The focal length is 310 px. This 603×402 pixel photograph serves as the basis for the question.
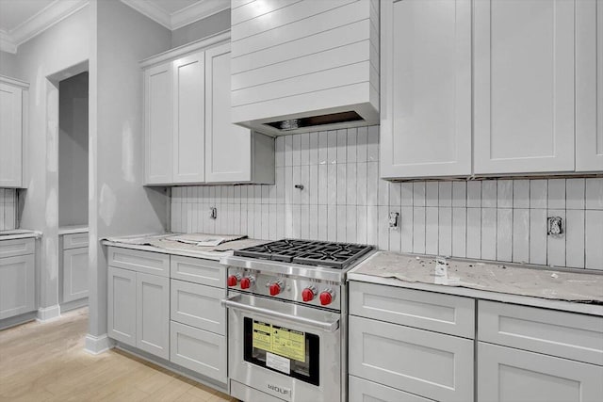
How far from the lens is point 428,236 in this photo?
6.37 ft

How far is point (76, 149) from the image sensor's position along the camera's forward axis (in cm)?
387

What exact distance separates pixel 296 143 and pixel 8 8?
3.15m

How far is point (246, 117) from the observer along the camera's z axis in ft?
6.59

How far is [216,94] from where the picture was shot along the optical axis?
2418 millimetres

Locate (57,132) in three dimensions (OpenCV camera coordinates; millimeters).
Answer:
(-2513, -710, 3219)

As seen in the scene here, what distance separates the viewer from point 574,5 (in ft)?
4.41

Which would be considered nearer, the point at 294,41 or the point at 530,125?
the point at 530,125

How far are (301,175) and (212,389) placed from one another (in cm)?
160

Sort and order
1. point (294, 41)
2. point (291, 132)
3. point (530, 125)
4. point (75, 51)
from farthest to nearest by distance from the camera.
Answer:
point (75, 51) → point (291, 132) → point (294, 41) → point (530, 125)

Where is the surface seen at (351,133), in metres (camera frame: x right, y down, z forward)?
(0.35, -0.47, 2.18)

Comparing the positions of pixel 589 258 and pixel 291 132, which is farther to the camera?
pixel 291 132

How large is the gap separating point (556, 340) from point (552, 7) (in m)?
1.41

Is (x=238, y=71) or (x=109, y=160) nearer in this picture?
(x=238, y=71)

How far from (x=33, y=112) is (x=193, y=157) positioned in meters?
2.18

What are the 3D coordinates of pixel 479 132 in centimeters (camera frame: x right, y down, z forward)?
(87, -34, 153)

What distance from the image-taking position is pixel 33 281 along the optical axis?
320 cm

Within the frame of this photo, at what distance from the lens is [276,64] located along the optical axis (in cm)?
189

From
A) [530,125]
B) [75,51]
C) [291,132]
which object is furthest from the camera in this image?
[75,51]

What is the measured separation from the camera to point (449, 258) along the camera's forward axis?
1.85 meters

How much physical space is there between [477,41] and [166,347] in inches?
105

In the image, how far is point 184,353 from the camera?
2135 millimetres

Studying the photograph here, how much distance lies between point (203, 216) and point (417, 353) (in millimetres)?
2151
